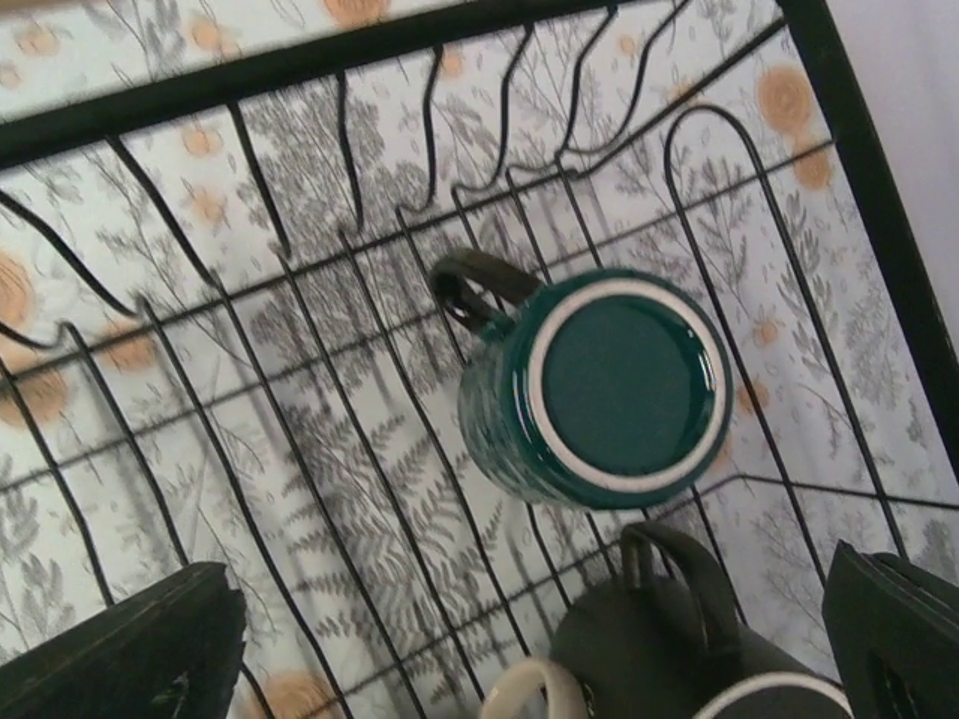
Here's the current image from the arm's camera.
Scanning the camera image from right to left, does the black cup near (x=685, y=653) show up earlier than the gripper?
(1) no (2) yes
2
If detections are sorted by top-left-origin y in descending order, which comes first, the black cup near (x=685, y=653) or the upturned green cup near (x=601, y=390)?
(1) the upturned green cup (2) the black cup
2
